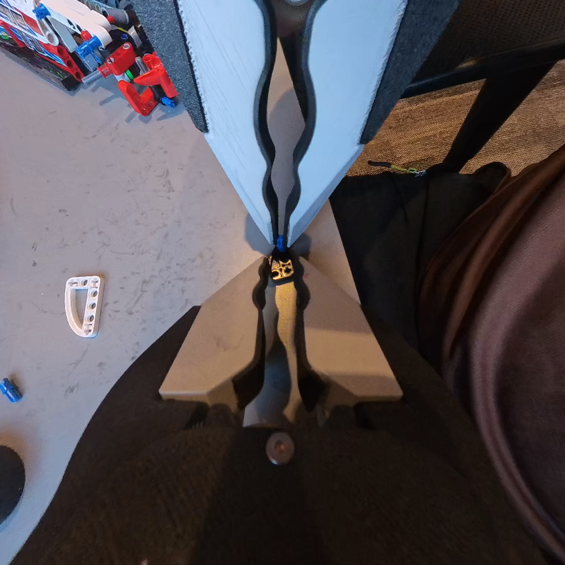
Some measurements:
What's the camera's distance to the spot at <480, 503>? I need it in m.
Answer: 0.045 metres
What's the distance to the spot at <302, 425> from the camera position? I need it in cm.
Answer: 13.2 centimetres
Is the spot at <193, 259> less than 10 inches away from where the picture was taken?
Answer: yes
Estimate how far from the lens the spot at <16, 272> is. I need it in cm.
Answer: 16.6 centimetres
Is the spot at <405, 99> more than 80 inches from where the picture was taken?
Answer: no
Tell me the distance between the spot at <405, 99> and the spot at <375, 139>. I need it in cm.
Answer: 23.2 centimetres
